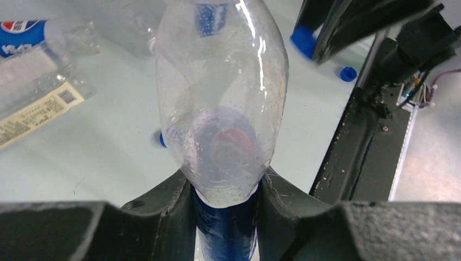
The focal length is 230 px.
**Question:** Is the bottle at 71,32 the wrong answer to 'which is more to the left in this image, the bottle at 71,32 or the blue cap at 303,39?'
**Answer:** no

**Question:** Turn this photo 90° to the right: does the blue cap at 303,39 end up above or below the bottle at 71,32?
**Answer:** below

